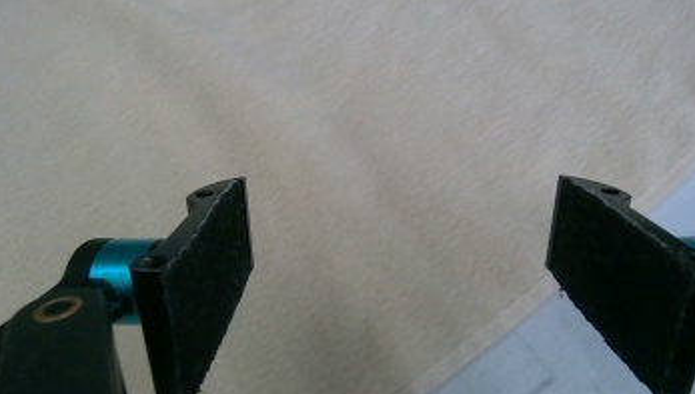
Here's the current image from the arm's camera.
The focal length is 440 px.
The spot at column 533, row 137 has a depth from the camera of 177 mm.
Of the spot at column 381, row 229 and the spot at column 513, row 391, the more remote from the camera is the spot at column 381, row 229.
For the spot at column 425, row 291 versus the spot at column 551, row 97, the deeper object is the spot at column 551, row 97.
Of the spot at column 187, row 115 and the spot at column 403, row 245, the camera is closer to the spot at column 403, row 245.
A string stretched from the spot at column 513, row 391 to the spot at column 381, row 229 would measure 69 mm.
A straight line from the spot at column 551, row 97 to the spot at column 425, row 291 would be 103 mm long.
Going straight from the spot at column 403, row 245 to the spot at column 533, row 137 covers 72 mm.
